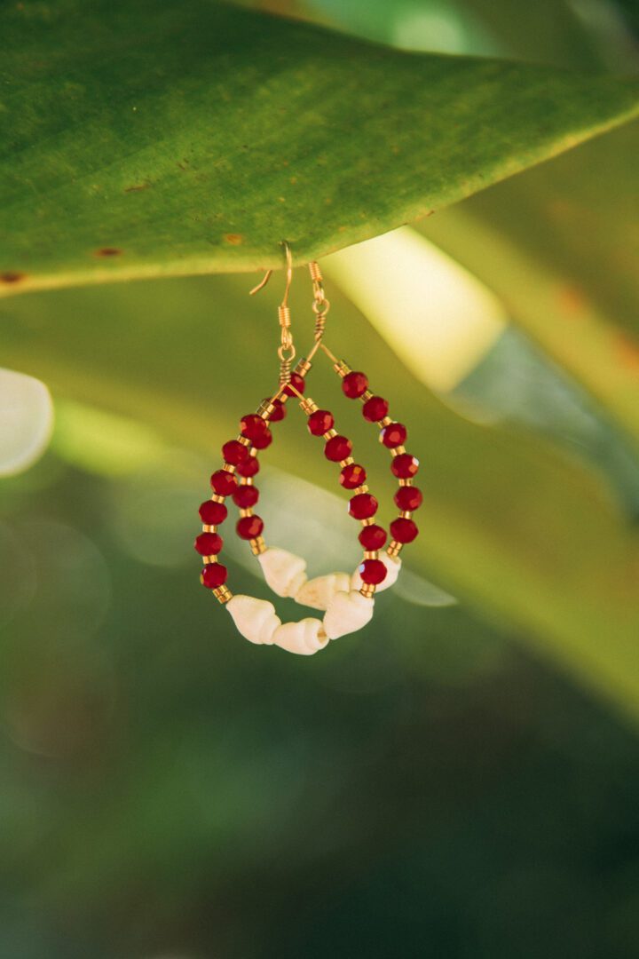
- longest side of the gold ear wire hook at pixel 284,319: 21 mm.
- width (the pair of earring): 32 mm.
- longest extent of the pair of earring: 59 mm.
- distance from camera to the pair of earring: 228 mm.
